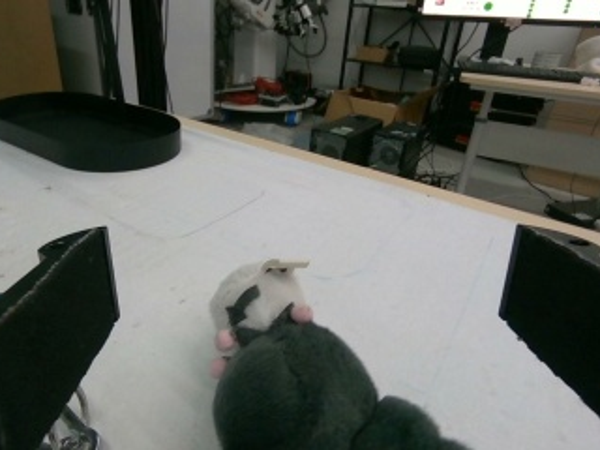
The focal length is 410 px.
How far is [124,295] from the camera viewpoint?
0.826 feet

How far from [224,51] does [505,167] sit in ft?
6.633

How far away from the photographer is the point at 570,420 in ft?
0.683

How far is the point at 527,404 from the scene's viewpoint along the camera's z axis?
0.702 feet

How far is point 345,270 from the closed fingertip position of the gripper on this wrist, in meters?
0.193

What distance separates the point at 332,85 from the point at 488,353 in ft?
11.128

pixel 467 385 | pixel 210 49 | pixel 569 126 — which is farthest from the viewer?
pixel 210 49

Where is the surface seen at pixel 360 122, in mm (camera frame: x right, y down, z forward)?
(265, -453, 1837)

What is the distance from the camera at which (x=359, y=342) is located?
0.785ft

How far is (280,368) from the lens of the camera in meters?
0.149

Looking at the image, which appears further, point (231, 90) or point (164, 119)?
point (231, 90)

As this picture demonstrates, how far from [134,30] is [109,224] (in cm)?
126.6

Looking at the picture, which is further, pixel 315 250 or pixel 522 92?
pixel 522 92

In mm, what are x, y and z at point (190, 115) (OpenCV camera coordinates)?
(-706, -703, 2558)

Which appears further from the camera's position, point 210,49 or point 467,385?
point 210,49

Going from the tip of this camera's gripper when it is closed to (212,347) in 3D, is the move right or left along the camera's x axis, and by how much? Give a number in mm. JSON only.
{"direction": "left", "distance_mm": 47}

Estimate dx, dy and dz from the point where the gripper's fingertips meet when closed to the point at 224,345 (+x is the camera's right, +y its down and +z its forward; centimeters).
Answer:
(-3.2, 4.5, 5.9)

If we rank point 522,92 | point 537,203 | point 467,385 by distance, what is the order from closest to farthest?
point 467,385 → point 522,92 → point 537,203

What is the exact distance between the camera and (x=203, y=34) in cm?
238.9

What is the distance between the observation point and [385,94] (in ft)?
9.016

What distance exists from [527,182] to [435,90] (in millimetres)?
775

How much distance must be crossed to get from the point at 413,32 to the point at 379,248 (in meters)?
3.112

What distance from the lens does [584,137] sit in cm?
164.3

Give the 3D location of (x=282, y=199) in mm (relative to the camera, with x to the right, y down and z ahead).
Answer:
(-18, -25, 397)

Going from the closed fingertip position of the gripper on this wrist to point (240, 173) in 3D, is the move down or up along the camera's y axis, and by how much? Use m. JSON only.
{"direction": "up", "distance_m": 0.063}

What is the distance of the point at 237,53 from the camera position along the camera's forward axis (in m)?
2.990

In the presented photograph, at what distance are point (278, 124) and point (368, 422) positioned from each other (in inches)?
115.04
